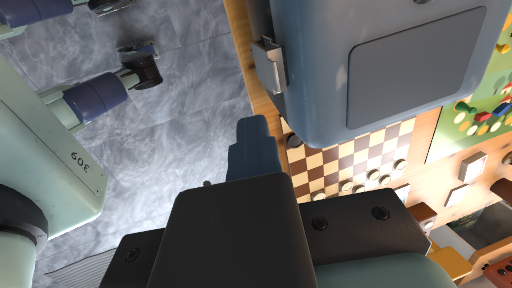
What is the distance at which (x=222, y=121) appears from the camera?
120.3 centimetres

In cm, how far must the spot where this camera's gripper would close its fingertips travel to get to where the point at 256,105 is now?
22.4

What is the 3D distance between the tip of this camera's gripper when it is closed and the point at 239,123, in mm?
18

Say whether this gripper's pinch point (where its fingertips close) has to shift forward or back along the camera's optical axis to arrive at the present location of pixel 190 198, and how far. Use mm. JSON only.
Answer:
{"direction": "back", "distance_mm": 103}

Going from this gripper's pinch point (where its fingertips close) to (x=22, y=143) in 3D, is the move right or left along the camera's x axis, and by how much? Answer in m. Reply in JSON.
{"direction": "left", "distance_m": 0.249}

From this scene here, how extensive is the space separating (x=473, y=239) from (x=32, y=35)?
2.541 m

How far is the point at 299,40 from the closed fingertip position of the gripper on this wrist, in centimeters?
7.8

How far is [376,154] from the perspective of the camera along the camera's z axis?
509 mm

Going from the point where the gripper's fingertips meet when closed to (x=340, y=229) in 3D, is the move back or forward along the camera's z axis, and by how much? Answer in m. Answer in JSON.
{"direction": "back", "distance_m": 0.095}

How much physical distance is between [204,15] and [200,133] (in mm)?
569

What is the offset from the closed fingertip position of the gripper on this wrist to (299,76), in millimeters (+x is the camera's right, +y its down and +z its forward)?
(37, -49, 26)

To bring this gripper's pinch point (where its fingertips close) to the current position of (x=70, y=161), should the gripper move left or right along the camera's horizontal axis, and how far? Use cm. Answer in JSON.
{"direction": "left", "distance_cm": 24.3}

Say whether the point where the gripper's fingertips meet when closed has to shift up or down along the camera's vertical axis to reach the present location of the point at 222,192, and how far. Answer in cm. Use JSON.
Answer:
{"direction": "down", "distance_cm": 2.0}

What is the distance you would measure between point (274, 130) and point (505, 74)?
1.809ft

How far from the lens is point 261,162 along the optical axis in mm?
108

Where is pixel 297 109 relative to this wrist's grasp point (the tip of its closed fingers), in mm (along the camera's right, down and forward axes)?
(41, -26, 57)

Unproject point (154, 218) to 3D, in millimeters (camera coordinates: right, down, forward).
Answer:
(-672, 493, 1446)

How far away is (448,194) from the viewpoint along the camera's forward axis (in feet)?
2.424

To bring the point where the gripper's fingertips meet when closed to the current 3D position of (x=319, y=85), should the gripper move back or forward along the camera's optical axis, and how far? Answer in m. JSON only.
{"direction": "forward", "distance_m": 0.022}

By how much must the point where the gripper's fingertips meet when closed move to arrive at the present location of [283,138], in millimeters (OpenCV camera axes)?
(53, -2, 261)
